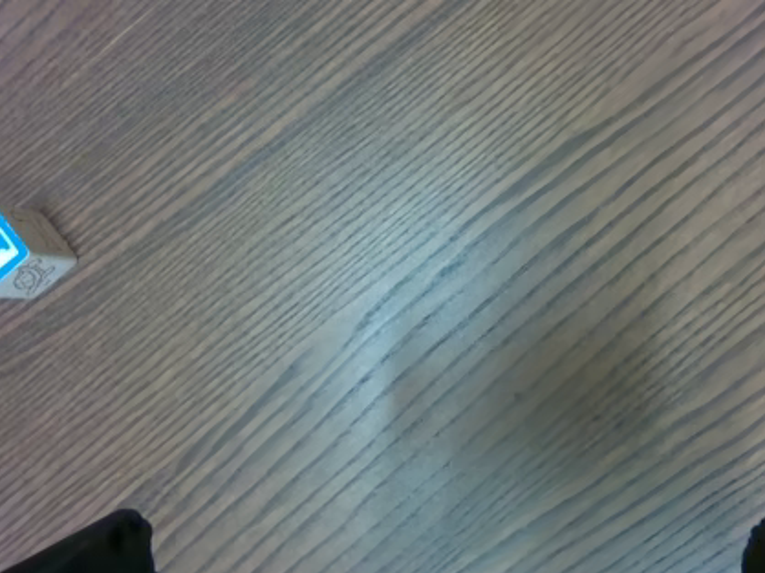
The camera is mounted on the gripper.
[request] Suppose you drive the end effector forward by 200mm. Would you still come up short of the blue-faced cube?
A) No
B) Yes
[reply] A) No
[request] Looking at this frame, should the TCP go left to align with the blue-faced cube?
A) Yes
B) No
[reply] A) Yes
